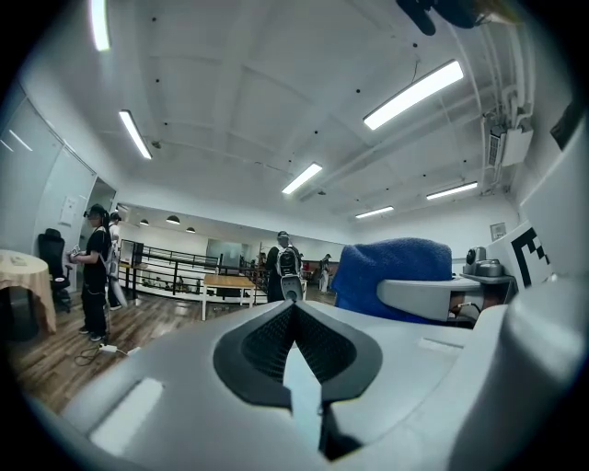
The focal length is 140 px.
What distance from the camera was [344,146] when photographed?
2416 mm

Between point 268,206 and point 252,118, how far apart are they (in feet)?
7.914

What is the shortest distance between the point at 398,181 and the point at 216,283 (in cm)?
468.4

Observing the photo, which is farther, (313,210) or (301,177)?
(313,210)

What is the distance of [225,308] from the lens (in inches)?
107.02

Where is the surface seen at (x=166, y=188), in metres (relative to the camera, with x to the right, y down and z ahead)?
(-3.261, -1.132, 2.739)

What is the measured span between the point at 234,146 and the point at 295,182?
167.2 centimetres

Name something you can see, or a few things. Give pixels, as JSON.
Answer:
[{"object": "cloth", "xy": [396, 268]}]

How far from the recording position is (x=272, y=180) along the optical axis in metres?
3.808

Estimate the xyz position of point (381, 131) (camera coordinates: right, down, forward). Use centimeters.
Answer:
(152.9, -176.1, 186.0)

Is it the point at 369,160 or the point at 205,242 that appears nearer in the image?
the point at 369,160

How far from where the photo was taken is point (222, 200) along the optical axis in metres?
3.455

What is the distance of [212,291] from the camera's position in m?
3.745

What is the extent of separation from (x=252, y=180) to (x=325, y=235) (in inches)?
120.44

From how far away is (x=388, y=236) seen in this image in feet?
14.526

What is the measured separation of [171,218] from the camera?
3822 mm

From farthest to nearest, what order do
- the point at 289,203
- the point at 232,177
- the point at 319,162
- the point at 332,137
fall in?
the point at 289,203, the point at 232,177, the point at 319,162, the point at 332,137

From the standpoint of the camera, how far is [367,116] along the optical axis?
1.102 meters
